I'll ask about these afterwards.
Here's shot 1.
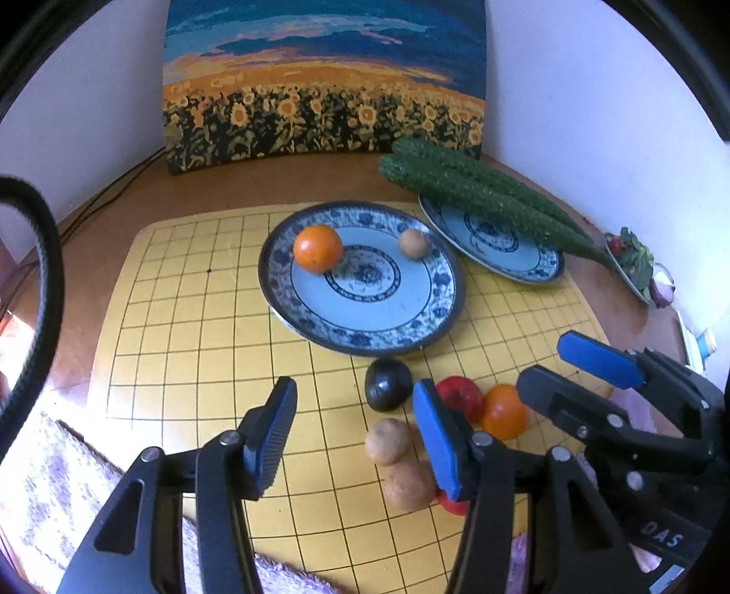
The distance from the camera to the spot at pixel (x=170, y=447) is 12 cm.
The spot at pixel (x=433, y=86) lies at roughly 31 cm from the camera.
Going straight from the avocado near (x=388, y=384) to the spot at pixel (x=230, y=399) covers 9 cm.
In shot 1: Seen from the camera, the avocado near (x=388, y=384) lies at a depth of 13 cm.
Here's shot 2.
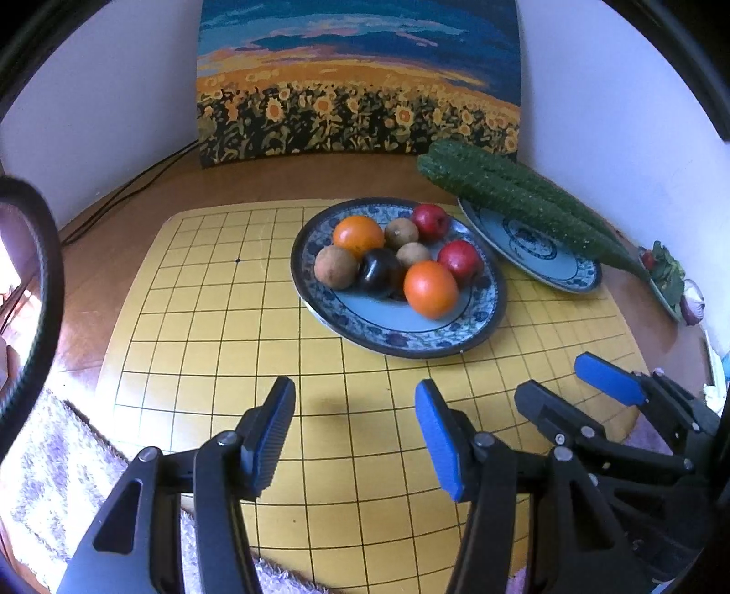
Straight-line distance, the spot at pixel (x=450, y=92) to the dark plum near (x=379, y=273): 35 cm.
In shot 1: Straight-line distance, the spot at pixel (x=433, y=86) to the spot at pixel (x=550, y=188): 30 cm.
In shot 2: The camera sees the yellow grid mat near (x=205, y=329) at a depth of 15 cm.
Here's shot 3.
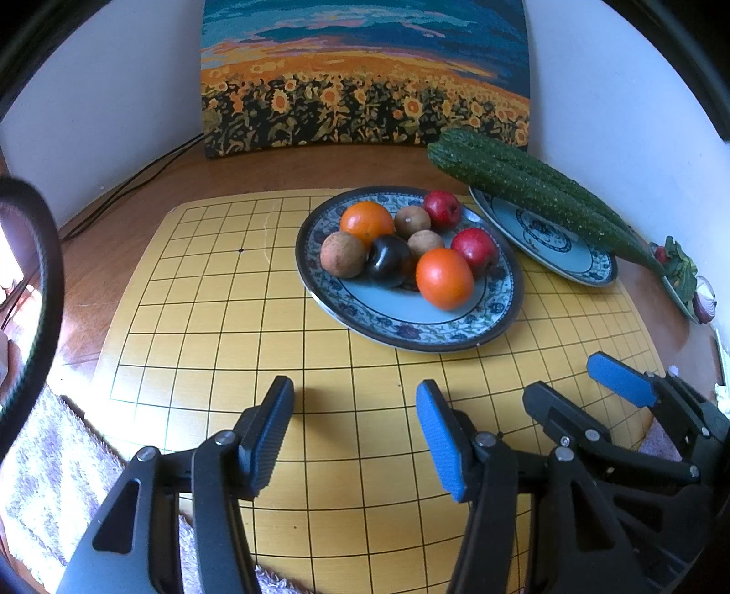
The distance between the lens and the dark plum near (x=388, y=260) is 14 cm.
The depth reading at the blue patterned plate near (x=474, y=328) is 14 cm.
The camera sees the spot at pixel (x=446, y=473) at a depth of 7 cm.
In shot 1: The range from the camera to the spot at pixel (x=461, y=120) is 35 cm.
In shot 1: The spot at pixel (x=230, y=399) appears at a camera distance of 14 cm.
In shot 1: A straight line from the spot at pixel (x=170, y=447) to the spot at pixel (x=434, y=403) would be 14 cm long.
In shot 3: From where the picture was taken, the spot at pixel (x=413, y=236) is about 16 cm away.
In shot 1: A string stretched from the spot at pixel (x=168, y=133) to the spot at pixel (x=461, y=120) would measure 44 cm.
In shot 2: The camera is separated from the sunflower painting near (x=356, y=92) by 28 cm.
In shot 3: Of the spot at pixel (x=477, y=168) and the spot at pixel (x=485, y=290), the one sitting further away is the spot at pixel (x=477, y=168).
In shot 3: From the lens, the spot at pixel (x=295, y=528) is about 9 cm away.
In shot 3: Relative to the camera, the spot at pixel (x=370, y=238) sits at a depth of 16 cm.
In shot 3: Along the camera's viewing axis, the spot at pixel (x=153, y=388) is 12 cm out.
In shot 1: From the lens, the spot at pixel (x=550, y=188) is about 41 cm away.
